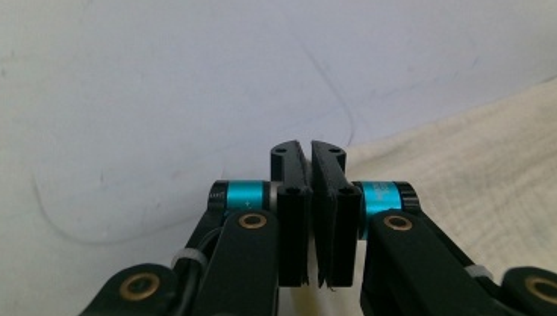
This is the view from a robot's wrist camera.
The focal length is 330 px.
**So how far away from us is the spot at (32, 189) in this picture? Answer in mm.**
121

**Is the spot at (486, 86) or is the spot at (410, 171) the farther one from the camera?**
spot at (486, 86)

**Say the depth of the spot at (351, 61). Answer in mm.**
200

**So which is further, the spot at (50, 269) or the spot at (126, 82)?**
spot at (126, 82)

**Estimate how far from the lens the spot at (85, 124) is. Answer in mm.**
139

